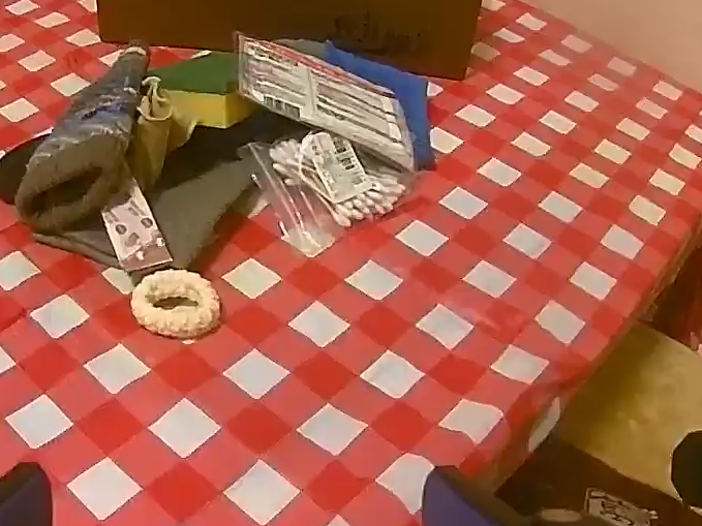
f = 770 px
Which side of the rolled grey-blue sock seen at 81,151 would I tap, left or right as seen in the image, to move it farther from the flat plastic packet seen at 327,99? Right.
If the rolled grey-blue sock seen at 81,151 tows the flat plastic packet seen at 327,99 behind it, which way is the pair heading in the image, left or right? Left.
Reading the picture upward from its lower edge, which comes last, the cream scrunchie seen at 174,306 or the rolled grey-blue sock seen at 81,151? The rolled grey-blue sock.
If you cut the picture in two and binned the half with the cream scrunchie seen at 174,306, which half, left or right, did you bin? Left.
